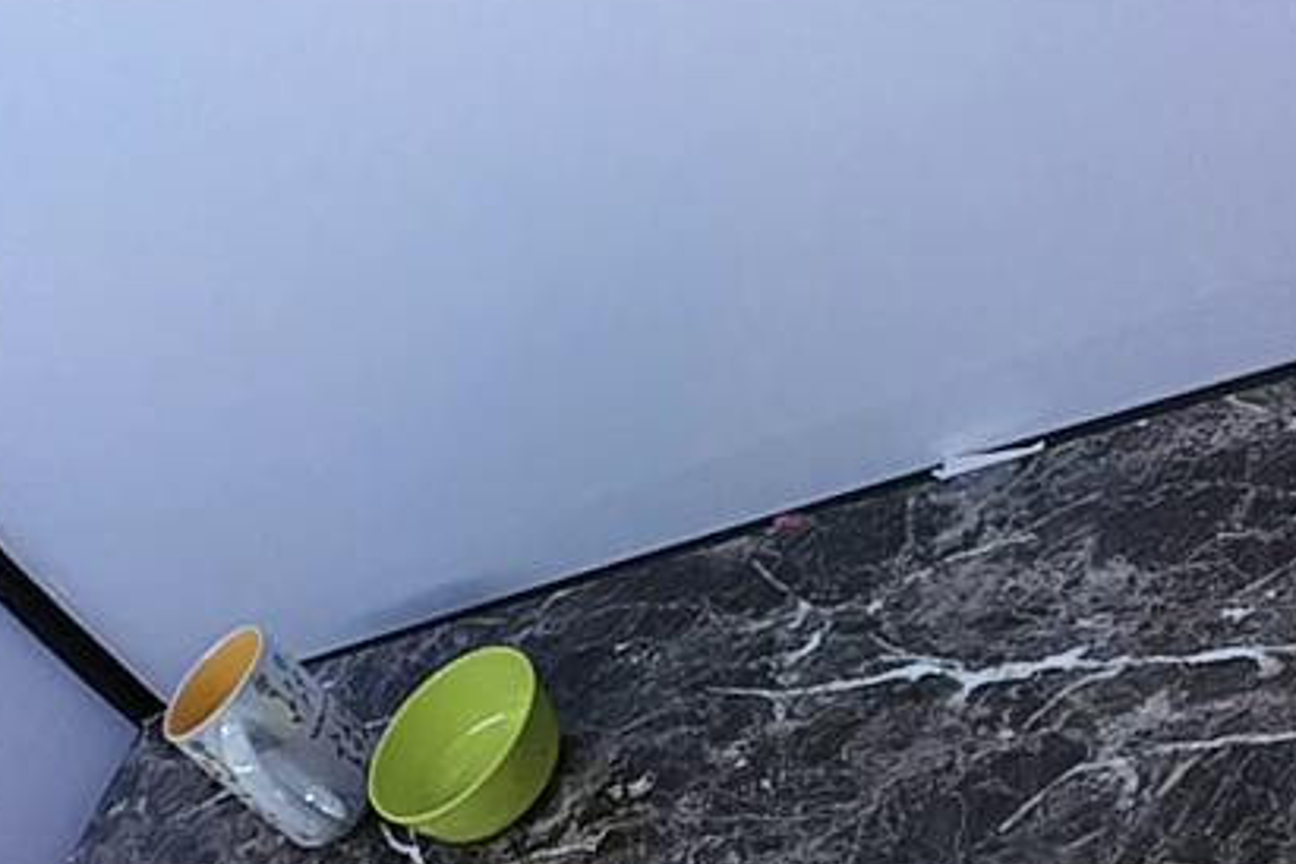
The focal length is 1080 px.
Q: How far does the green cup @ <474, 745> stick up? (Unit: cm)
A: 5.2
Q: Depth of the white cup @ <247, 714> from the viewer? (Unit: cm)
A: 54.5
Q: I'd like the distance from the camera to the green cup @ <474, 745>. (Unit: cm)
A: 57.8
